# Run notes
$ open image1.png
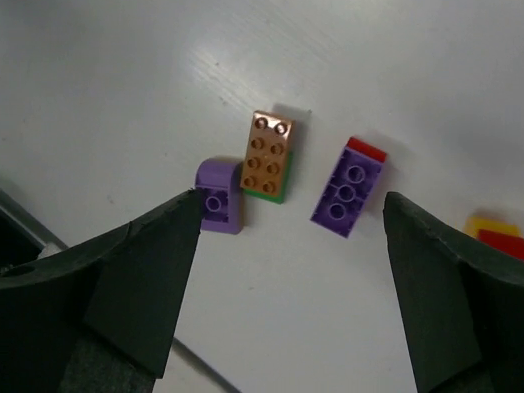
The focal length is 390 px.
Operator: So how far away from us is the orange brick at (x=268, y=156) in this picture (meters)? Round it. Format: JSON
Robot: {"estimate_m": 0.31}
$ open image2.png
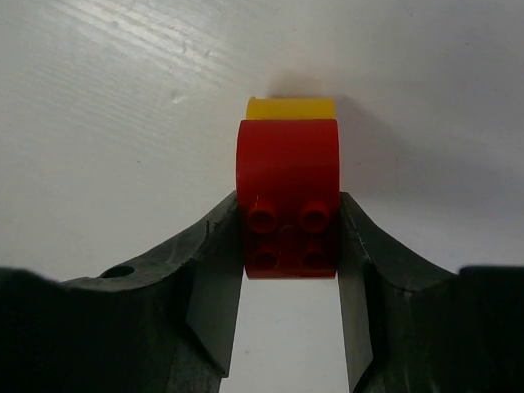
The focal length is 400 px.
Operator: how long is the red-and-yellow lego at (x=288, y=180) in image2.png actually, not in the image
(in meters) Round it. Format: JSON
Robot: {"estimate_m": 0.06}
